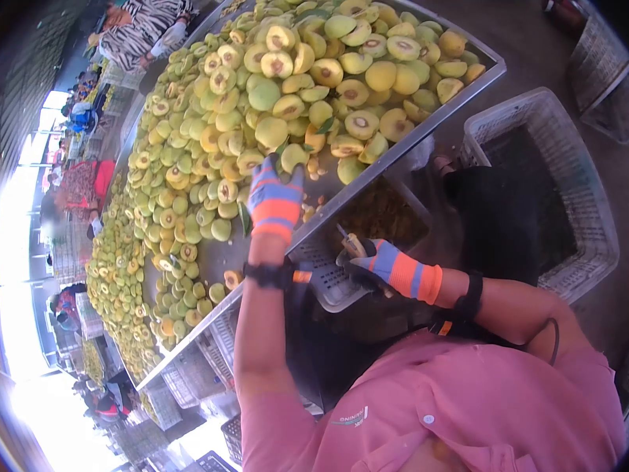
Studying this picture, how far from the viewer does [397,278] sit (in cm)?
30.1

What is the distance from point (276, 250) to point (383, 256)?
152 mm

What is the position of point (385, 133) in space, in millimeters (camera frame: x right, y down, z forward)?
(124, -182, 387)

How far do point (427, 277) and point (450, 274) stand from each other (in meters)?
0.034

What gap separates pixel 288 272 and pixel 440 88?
1.321 feet

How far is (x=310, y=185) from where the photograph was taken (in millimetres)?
493

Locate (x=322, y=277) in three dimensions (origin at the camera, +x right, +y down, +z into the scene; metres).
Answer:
(0.023, 0.122, 0.709)

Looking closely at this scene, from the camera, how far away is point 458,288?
0.270 meters

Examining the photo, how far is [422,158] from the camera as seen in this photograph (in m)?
0.433

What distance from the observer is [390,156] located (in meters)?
0.370

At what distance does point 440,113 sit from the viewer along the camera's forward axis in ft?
1.076

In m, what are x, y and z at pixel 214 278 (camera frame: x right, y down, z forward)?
(-0.286, 0.119, 0.641)

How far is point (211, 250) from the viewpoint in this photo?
0.657m

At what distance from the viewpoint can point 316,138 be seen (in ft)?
1.415

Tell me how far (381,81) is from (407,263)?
11.77 inches

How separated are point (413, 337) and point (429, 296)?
12.7cm

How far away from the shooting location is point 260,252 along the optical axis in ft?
1.131

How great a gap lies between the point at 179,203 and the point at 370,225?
2.022 ft
